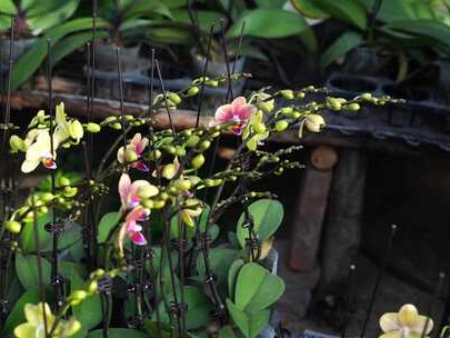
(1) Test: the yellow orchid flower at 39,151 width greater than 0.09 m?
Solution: nope
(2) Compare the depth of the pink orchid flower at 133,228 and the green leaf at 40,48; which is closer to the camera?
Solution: the pink orchid flower
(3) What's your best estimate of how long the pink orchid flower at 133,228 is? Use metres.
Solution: 0.05 m
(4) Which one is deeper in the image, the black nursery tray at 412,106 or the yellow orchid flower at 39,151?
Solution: the black nursery tray
